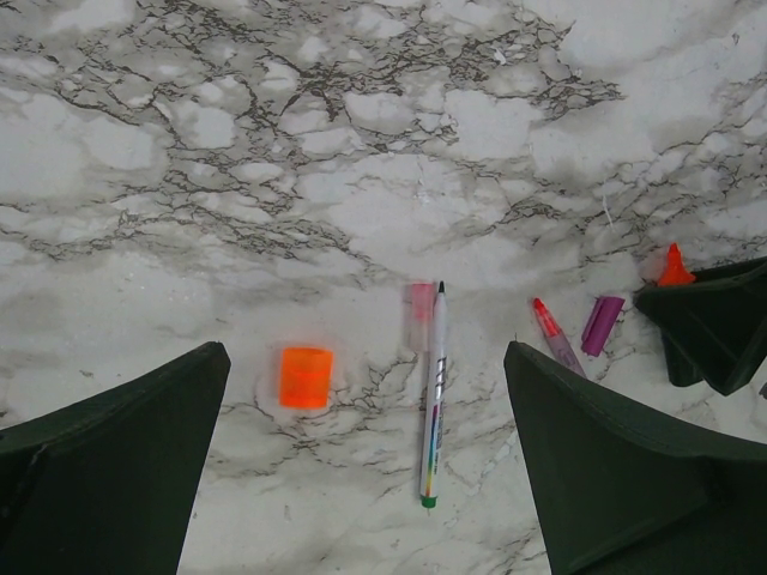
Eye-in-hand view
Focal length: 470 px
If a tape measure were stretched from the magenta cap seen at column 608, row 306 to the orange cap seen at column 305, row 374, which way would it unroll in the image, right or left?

left

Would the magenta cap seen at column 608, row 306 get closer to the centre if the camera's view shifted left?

no

